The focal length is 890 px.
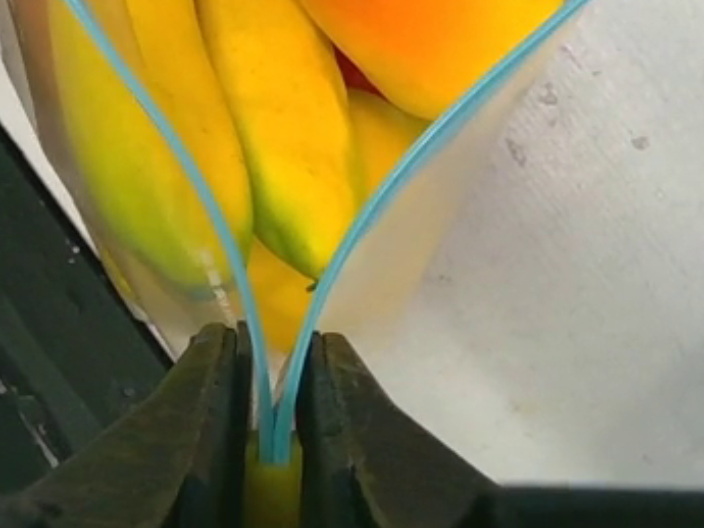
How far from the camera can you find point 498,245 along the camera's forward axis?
1.118ft

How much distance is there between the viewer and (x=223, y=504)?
101mm

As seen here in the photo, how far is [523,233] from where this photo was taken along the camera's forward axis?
0.340 meters

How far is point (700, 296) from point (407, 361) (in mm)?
110

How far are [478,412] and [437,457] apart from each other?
0.851 feet

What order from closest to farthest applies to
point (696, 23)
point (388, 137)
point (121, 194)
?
point (121, 194), point (388, 137), point (696, 23)

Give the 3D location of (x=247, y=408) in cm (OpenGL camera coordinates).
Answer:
(-1.4, -2.0, -12.2)

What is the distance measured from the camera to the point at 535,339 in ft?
1.117

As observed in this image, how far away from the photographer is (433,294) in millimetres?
343

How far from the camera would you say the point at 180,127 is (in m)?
0.177

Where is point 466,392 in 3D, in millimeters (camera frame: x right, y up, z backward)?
(43, -49, -344)

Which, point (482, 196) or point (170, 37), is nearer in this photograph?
point (170, 37)

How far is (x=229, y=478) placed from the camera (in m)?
0.108

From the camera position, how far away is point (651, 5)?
332 millimetres

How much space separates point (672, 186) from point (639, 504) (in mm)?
320

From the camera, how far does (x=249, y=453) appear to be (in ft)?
0.395

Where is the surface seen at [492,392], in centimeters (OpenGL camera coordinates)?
(5.3, -4.9, -34.3)

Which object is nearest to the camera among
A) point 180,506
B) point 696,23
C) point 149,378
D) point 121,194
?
point 180,506

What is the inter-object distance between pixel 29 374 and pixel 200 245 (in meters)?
0.223

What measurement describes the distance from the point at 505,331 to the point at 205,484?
0.268 meters

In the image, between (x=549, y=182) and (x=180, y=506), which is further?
(x=549, y=182)

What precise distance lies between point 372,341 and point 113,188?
184mm

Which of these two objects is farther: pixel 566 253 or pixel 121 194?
pixel 566 253
